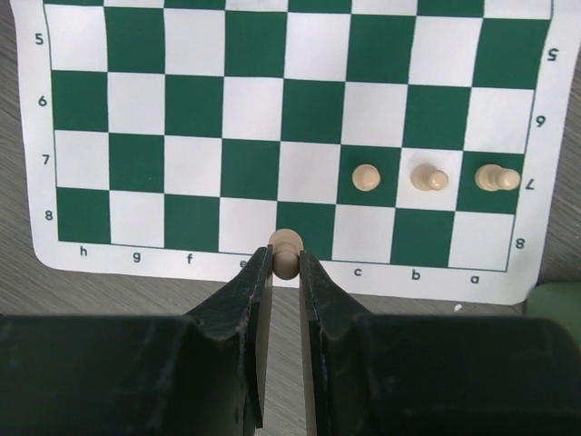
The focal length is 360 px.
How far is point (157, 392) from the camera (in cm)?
3.2
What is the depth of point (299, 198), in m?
0.224
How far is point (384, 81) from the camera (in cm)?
20.9
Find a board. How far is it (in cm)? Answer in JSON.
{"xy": [192, 127], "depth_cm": 22.0}
